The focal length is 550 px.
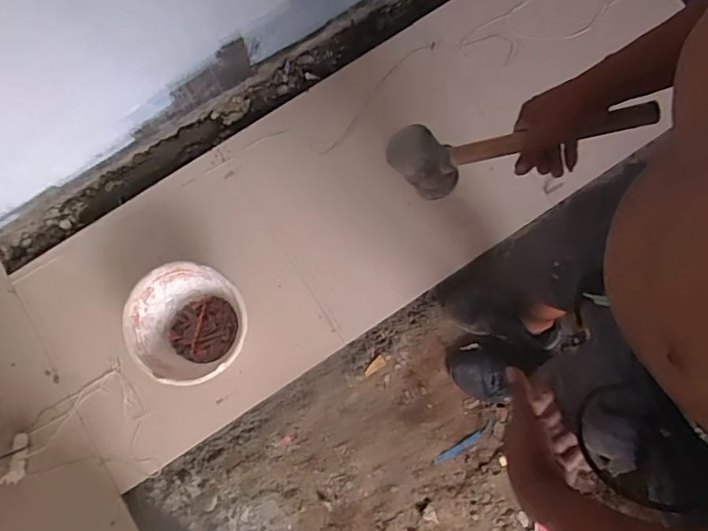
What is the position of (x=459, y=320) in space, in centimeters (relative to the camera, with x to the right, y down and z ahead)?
(24.0, 12.5, 125.2)

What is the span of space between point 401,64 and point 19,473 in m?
1.289

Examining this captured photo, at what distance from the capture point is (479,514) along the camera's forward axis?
47.23 inches

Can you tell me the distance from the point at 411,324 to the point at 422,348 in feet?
0.195

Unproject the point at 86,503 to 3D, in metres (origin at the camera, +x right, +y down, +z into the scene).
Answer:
(-0.582, 0.516, 1.193)

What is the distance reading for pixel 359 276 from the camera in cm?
129.2

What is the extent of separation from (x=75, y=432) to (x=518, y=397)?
104.9cm

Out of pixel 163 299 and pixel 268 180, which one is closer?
pixel 163 299

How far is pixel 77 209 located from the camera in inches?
53.44

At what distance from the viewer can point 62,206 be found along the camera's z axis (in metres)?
1.363

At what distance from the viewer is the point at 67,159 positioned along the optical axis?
49.82 inches

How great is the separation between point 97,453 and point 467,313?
0.875 m

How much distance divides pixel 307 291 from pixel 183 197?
0.382 metres

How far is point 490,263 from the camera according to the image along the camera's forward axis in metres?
1.257

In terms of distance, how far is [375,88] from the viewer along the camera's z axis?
1.374 m

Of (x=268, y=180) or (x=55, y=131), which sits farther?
(x=268, y=180)

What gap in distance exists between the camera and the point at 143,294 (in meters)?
1.163

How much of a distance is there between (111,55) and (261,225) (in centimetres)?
47.0

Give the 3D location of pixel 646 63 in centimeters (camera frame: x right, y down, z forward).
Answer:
(30.3, -20.9, 56.7)

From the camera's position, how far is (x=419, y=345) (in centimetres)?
127.4
